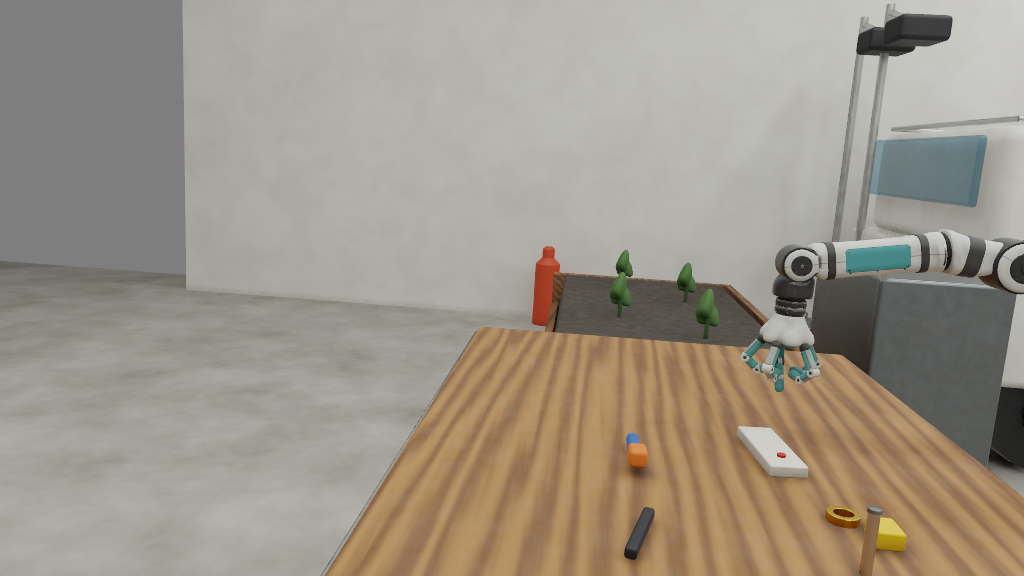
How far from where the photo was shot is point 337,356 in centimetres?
508.3

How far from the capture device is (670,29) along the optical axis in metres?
6.19

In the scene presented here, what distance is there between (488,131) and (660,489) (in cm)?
543.8

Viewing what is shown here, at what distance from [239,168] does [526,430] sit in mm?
5848

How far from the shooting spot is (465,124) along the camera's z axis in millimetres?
6463

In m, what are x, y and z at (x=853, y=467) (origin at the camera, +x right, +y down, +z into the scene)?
(0.627, 0.329, 1.431)

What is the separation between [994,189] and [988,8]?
2.96 m

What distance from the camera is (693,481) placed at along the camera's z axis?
52.19 inches

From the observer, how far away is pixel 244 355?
4.98 m

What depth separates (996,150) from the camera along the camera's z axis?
3841 millimetres

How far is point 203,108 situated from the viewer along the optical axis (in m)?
6.65

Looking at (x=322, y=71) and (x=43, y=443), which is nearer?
(x=43, y=443)

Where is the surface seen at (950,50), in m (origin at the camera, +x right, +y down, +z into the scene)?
(3.386, -1.834, 6.024)

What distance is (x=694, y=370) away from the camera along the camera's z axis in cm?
203.1

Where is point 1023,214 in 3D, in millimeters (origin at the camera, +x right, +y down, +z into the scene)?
(2468, -355, 3764)

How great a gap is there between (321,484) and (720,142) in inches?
174.57

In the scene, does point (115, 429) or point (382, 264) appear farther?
point (382, 264)

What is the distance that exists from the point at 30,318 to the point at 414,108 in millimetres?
3269

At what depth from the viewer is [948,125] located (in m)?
4.45

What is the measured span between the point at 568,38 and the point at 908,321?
385.9 centimetres

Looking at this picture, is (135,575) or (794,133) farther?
(794,133)

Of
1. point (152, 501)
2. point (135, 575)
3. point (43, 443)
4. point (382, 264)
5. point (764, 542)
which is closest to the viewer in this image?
point (764, 542)

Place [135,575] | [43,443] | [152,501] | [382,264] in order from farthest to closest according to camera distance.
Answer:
[382,264], [43,443], [152,501], [135,575]
